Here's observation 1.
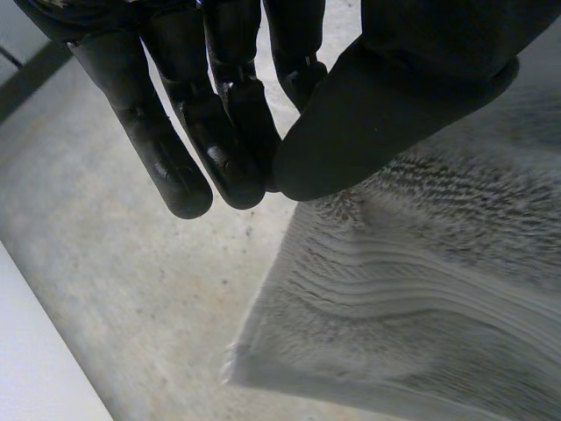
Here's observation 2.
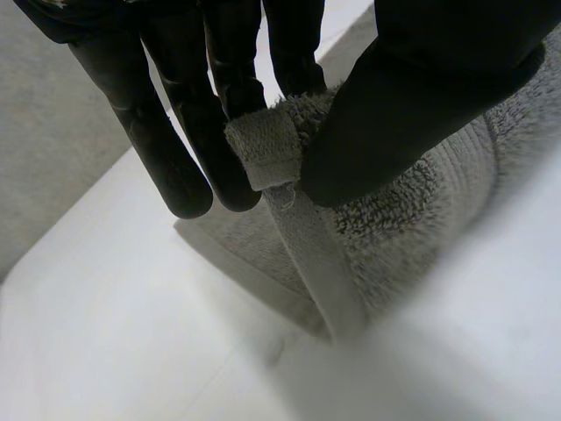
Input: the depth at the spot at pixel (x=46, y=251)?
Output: 567 mm
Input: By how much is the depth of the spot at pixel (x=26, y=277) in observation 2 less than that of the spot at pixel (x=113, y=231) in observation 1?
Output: 234 mm
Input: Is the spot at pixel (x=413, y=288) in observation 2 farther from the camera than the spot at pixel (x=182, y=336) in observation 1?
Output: no
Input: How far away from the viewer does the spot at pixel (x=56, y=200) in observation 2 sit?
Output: 620 mm
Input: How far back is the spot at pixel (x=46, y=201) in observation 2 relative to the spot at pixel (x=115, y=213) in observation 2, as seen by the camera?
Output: 96 mm
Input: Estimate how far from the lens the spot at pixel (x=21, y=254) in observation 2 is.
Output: 611 mm
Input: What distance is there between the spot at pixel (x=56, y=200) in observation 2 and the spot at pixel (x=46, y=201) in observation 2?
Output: 16 mm
